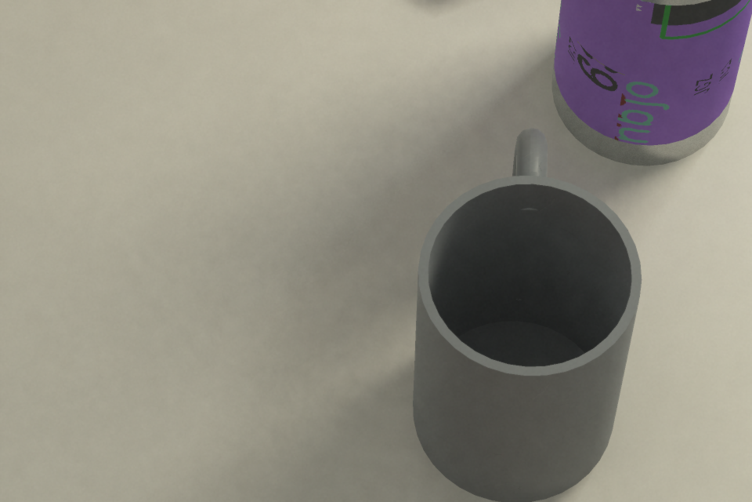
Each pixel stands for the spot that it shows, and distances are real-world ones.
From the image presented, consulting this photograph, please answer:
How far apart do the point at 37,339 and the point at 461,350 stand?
18.2cm

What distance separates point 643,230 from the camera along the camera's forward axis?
0.955 metres

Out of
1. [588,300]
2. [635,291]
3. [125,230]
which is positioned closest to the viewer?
[635,291]

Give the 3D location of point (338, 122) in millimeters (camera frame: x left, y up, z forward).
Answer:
(14, 46, 974)

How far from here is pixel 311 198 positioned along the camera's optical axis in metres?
0.960

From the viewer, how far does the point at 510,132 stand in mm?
972

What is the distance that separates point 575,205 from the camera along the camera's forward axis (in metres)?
0.850

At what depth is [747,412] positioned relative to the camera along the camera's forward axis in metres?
0.923

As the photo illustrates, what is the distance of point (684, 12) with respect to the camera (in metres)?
0.875

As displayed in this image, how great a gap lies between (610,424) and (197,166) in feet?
0.585

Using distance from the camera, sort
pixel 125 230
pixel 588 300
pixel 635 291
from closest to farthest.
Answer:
pixel 635 291 < pixel 588 300 < pixel 125 230

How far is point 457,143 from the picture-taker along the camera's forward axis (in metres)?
0.970

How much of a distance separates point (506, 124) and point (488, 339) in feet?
0.285

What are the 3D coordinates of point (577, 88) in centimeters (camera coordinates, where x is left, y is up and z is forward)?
(-7.0, 5.6, 94.3)

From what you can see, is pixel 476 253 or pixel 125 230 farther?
pixel 125 230

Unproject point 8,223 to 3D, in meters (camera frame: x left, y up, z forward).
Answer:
(0.129, 0.009, 0.955)

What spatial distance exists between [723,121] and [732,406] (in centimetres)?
11.0

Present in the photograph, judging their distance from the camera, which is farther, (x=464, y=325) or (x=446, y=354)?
(x=464, y=325)

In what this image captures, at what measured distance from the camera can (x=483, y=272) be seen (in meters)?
0.896

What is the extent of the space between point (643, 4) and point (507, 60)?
0.390 ft

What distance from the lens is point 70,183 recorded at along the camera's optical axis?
962 mm

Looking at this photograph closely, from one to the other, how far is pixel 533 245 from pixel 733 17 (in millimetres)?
100
